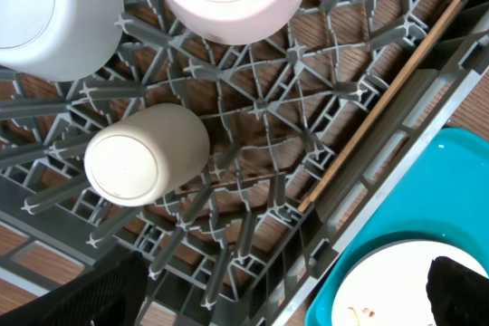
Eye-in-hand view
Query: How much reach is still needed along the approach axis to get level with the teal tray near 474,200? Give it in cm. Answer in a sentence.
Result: The forward distance from the fingertips along the gripper's axis to the teal tray near 474,200 is 21 centimetres.
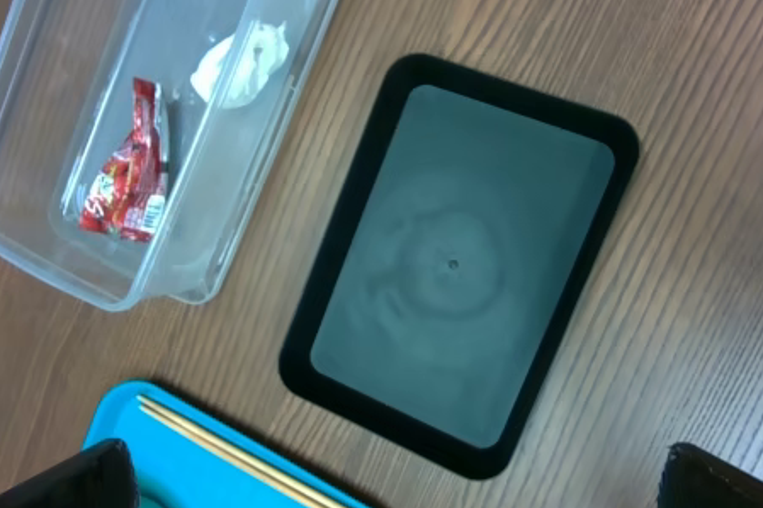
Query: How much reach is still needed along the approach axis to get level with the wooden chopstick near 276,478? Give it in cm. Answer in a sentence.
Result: The forward distance from the fingertips along the gripper's axis to the wooden chopstick near 276,478 is 27 centimetres.
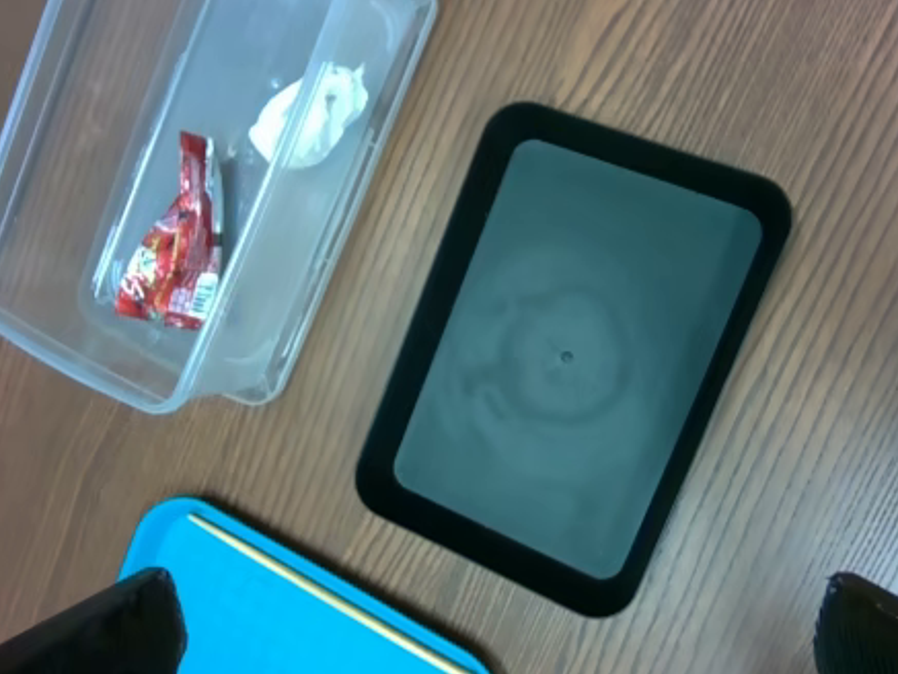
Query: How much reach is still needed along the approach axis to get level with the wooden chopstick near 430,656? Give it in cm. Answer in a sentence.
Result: The forward distance from the fingertips along the gripper's axis to the wooden chopstick near 430,656 is 25 centimetres.
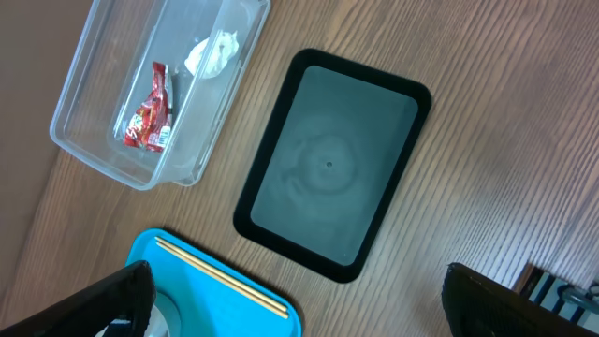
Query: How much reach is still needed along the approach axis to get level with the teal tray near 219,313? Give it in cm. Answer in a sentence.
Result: The forward distance from the fingertips along the gripper's axis to the teal tray near 219,313 is 26 centimetres.
